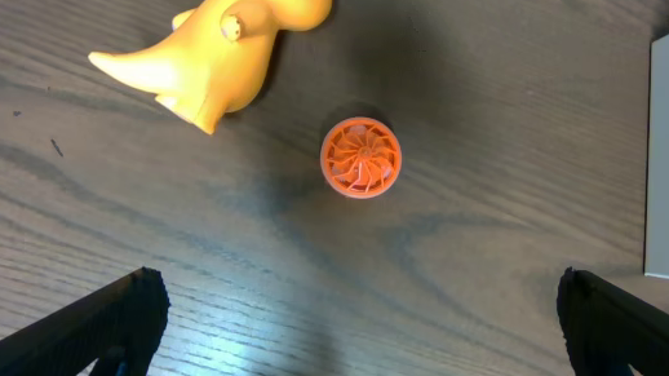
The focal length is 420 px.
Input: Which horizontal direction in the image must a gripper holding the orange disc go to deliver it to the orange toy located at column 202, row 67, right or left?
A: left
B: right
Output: A
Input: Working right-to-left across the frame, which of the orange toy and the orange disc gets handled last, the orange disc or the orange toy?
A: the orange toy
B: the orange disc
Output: A
